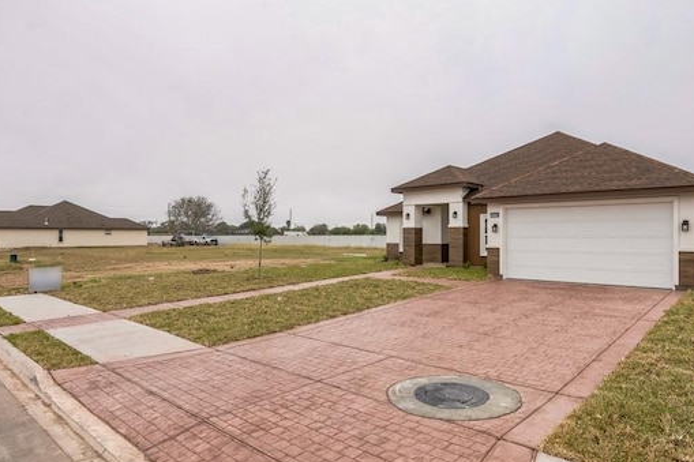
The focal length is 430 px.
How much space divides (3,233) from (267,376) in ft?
188

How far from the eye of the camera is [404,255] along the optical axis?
2151 centimetres

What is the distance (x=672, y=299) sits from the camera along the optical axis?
1031 cm

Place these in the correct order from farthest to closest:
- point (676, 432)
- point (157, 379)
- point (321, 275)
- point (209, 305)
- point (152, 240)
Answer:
point (152, 240) > point (321, 275) > point (209, 305) > point (157, 379) > point (676, 432)

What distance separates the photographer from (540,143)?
21496 mm

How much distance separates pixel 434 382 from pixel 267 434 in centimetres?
214

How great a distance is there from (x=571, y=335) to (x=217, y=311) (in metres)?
7.36

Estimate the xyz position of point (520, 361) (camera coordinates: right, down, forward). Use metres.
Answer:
(2.39, 1.81, 5.70)

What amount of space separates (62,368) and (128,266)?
2014 cm

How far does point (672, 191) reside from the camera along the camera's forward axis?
1135 centimetres

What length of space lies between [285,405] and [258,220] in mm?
13461

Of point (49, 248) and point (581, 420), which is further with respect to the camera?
point (49, 248)

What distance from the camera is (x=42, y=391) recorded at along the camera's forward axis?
17.2 ft

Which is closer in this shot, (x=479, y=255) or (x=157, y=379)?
(x=157, y=379)

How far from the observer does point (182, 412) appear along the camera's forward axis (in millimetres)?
4323

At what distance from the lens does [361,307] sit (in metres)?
10.1

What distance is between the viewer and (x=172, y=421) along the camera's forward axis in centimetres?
411

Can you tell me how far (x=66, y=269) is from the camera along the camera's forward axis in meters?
22.8

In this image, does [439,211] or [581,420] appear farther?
[439,211]

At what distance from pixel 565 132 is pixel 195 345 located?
2154 centimetres

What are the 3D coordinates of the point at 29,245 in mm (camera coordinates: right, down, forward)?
(-36415, 1835, 50394)

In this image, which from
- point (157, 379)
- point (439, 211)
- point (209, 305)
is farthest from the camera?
point (439, 211)

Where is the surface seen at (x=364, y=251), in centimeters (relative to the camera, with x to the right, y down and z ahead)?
(177, 205, 4113)
